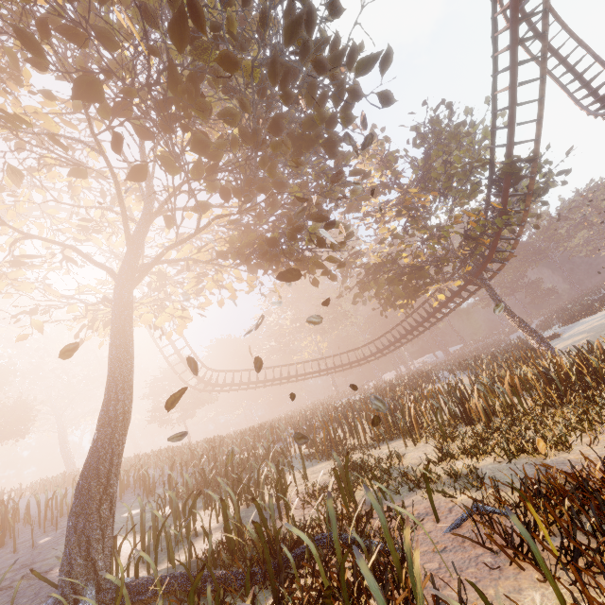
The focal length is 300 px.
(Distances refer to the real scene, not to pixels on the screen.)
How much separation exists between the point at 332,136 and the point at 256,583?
23.8 feet

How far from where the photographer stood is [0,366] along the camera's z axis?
29.9 m

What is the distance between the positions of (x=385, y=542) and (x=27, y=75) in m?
13.5

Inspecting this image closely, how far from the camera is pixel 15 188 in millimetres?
18500

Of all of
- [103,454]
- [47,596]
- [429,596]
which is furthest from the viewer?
[47,596]

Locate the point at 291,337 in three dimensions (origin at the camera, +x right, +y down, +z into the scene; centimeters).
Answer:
(-189, 601, 5266)

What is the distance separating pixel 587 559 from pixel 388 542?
1.72m

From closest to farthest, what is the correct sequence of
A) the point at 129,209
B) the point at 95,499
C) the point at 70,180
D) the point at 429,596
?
the point at 429,596
the point at 95,499
the point at 70,180
the point at 129,209

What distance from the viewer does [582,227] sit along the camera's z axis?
56.4 m

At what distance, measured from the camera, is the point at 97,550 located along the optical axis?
13.7 ft

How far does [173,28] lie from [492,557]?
739 centimetres

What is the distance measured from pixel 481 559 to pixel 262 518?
8.85 feet

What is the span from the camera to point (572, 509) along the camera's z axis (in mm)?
2930

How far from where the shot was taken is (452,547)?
366cm

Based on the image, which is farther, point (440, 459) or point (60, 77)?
point (60, 77)

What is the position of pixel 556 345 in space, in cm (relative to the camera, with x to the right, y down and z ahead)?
(2167, 367, 2583)

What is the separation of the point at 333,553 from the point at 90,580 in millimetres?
3252

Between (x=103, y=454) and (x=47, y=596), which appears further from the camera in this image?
(x=47, y=596)

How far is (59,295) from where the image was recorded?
7.38 metres

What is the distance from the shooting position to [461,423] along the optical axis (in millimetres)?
9984

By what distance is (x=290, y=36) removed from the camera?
4527 millimetres

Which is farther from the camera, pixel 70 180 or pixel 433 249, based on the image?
pixel 433 249

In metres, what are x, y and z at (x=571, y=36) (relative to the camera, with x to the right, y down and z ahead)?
(19.06, -18.86, 21.44)
